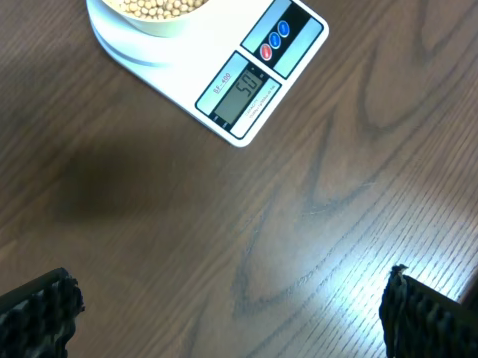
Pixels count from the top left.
how far is the scale at x=224, y=69 in front of gripper along the direction its pointing
Tell me briefly. Estimated 9.8 inches.
Shift needed to aim at the scale at x=224, y=69, excluding any forward motion? Tell me briefly. It needs 0.3 inches to the left and 1.2 inches up.
